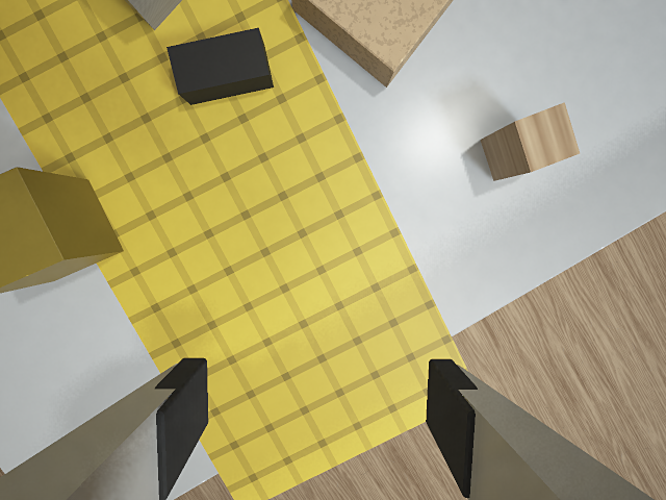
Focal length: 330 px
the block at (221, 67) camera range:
22 cm
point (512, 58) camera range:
24 cm
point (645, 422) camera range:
100 cm
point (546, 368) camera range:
98 cm
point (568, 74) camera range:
24 cm
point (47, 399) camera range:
25 cm
